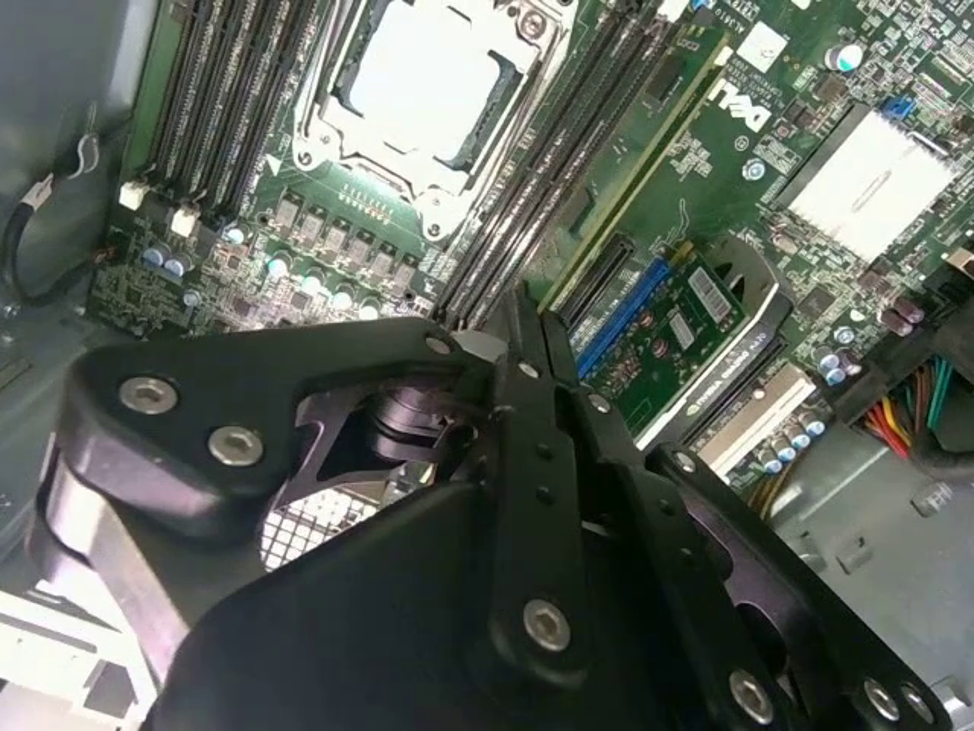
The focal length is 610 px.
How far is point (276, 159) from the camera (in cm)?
23.1
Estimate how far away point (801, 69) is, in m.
0.208
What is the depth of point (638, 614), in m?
0.081
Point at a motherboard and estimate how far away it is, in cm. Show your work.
Pixel: (728, 183)
Endpoints: (107, 244), (962, 244)
Size in pixels = 962 - 107 = 855 px
Physical size: about 34.9 cm
Distance = focal length * physical size / size in pixels = 610 * 34.9 / 855 = 24.9 cm
